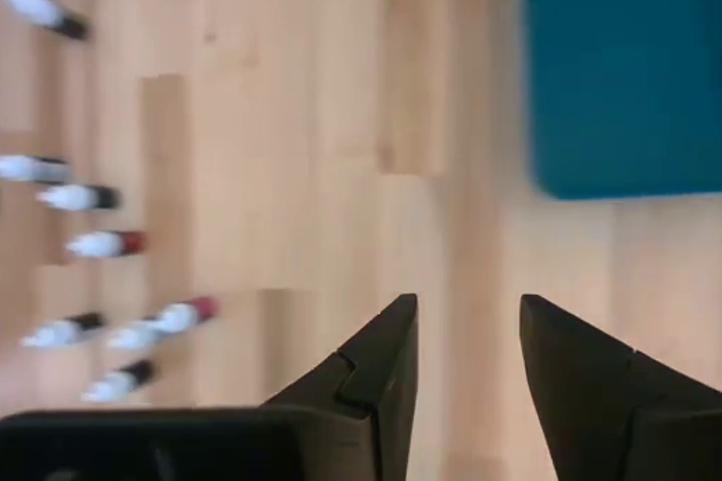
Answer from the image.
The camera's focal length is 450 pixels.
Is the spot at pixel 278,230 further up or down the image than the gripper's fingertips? Up.
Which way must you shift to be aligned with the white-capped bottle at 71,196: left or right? Left.
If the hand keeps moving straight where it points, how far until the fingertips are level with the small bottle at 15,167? 0.195 meters.
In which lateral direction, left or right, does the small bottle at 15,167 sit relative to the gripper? Left.
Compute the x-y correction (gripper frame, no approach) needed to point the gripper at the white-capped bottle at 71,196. 0.243 meters left, then 0.024 meters down.
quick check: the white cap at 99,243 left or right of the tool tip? Left.
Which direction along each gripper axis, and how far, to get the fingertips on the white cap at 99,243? 0.225 meters left, then 0.053 meters down, then 0.174 meters forward.
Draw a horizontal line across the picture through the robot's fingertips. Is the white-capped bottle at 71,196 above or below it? Above.
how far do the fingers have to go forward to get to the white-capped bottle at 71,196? 0.184 meters.
